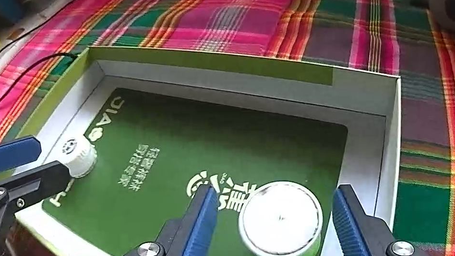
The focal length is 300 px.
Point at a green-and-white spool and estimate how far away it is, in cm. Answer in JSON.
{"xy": [280, 219], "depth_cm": 11.3}
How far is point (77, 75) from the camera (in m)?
0.206
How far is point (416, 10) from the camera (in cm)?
26.0
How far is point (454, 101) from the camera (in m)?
0.183
